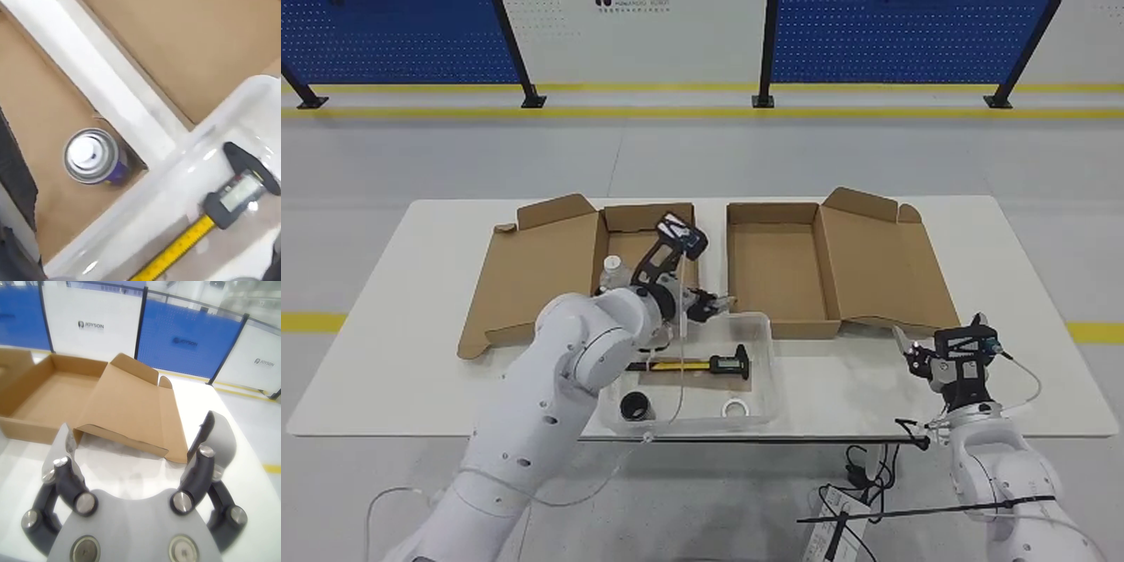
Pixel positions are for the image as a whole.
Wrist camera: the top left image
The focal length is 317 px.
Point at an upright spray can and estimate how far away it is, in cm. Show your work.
Position in the image: (91, 157)
Edges: (96, 184), (97, 128)
Apparent span = sqrt((97 - 96)**2 + (184 - 128)**2) = 56 px
Physical span ~ 4.3 cm
Distance from the camera = focal length * physical span / apparent span = 317 * 4.3 / 56 = 24.3 cm
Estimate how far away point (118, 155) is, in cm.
24.5
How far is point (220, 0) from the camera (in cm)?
39.8
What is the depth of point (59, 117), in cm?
35.1
